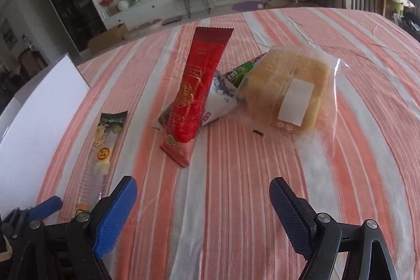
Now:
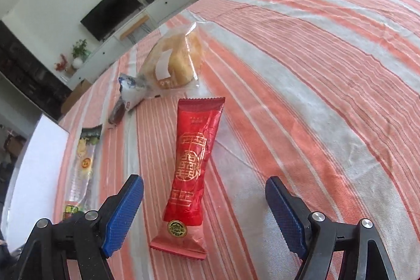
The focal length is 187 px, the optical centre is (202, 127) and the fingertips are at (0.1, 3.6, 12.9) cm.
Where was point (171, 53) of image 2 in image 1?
[312, 91]
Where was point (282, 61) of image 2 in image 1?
[401, 172]
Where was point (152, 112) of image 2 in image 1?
[238, 145]
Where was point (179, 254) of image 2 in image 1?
out of view
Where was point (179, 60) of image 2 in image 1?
[316, 107]
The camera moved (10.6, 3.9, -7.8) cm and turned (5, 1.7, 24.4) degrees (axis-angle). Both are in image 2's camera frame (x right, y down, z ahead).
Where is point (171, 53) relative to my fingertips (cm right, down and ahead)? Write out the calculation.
Same point in image 1: (312, 91)
Lens distortion: too large to triangulate
Depth by eye: about 21.5 cm
Right of the camera: about -3.7 cm
Down from the camera: about -9.1 cm
From the fingertips = (right, down, depth) - fingertips = (-3.7, -9.1, 21.5) - (0.1, 3.6, 12.9) = (-3.8, -12.7, 8.6) cm
Is that point where the fingertips would close? no
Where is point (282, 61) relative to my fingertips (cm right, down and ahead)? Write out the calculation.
Same point in image 1: (401, 172)
Lens distortion: too large to triangulate
Depth by eye: about 18.0 cm
Right of the camera: about 8.6 cm
Down from the camera: about -7.1 cm
From the fingertips = (right, down, depth) - fingertips = (8.6, -7.1, 18.0) - (0.1, 3.6, 12.9) = (8.5, -10.7, 5.1) cm
Is that point where the fingertips would close? no
